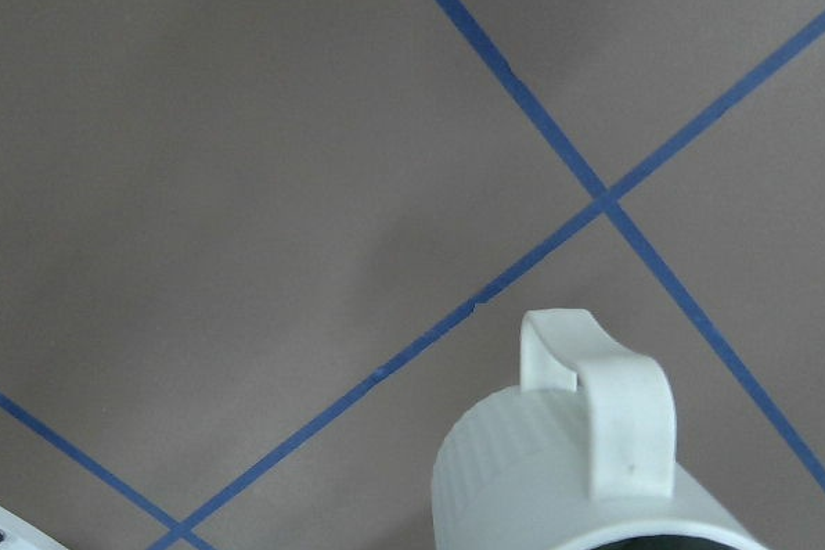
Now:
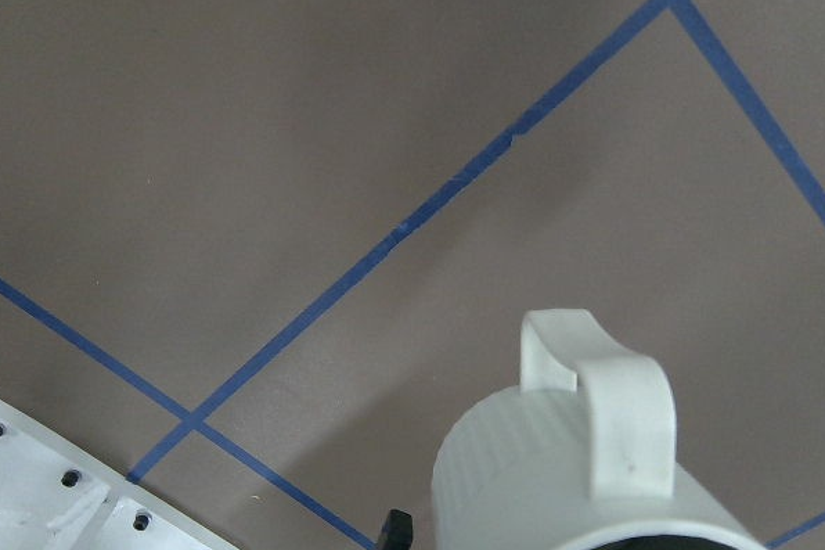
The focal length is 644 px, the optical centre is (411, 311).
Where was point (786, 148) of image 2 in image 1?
[703, 321]
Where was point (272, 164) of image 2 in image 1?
[268, 318]
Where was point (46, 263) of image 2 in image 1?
[59, 392]
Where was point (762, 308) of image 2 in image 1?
[687, 447]
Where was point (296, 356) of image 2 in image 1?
[279, 477]
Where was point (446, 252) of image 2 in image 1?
[416, 394]
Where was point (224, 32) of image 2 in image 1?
[235, 215]
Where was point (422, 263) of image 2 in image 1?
[395, 402]
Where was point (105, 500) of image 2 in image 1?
out of view
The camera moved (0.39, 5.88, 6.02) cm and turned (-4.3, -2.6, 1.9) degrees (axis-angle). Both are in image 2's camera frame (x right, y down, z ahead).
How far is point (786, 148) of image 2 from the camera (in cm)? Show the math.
Same point in image 1: (703, 321)
Lens distortion: small
With the camera's turn undone = (703, 321) rotated by (4.3, 2.6, -1.9) degrees = (739, 262)
Parallax in y = 262 - 148 = 114 px
Pixels from centre = 262 - 311 = -49 px
Depth = (focal length * move down - pixels from centre * move ahead) / parallax = (644 * 5.88 - (-49) * 6.02) / 114 = (3786.72 - (-294.98)) / 114 = 4081.7 / 114 = 35.8 cm
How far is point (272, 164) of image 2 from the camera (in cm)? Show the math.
Same point in image 1: (268, 318)
Lens distortion: small
With the camera's turn undone = (268, 318) rotated by (4.3, 2.6, -1.9) degrees = (298, 274)
Parallax in y = 274 - 164 = 110 px
Pixels from centre = 274 - 311 = -37 px
Depth = (focal length * move down - pixels from centre * move ahead) / parallax = (644 * 5.88 - (-37) * 6.02) / 110 = (3786.72 - (-222.74)) / 110 = 4009.46 / 110 = 36.4 cm
